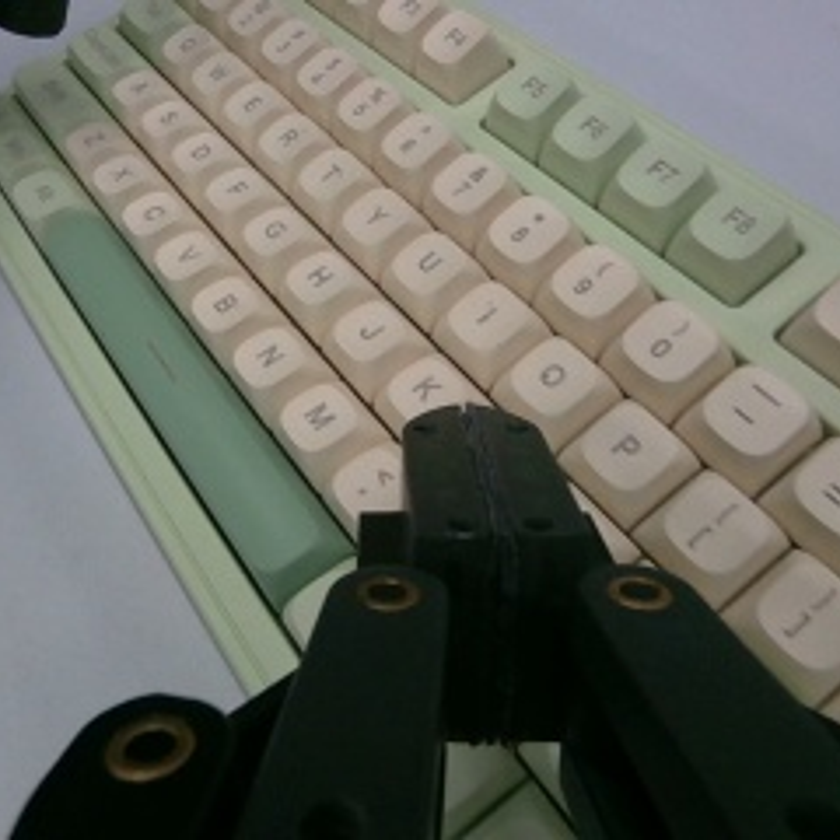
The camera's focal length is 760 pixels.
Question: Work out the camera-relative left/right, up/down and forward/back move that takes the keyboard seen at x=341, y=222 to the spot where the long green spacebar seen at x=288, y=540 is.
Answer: 0.7 cm to the left, 6.6 cm down, 3.5 cm back

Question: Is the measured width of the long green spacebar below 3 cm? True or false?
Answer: true

